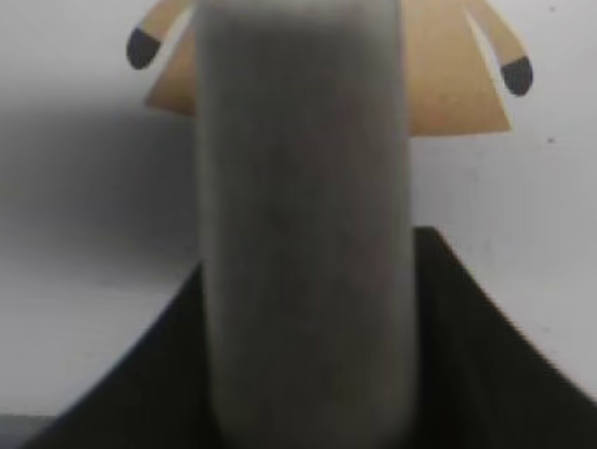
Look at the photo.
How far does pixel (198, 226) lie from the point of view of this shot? About 15.0 centimetres
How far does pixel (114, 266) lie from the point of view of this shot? About 15.3 centimetres
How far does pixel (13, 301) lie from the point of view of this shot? About 15.5 centimetres
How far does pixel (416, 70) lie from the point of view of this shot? About 14.1 centimetres
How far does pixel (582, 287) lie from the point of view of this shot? About 15.1 centimetres
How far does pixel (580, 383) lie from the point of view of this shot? About 15.6 centimetres
